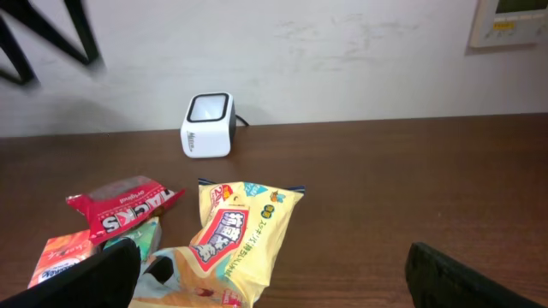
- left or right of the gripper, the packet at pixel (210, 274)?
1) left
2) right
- 1) left
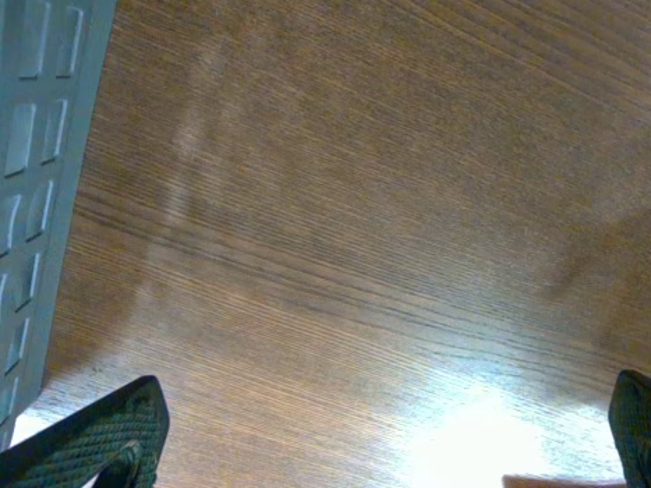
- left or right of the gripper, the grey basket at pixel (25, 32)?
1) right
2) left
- 2) left
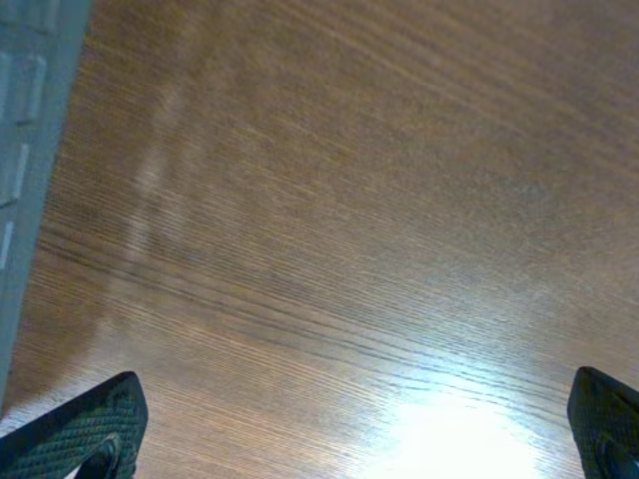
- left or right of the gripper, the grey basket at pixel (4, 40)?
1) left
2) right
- 1) left
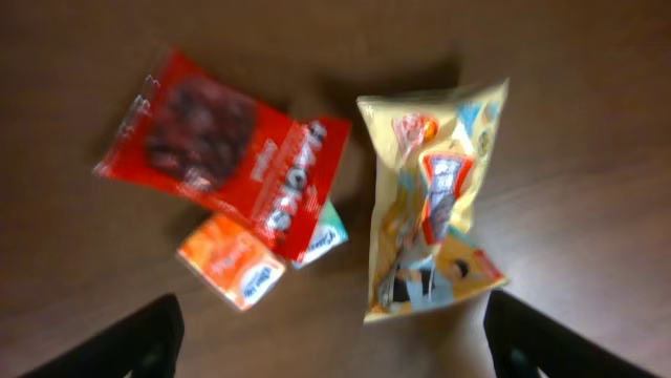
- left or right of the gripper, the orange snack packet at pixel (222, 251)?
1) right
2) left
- 2) left
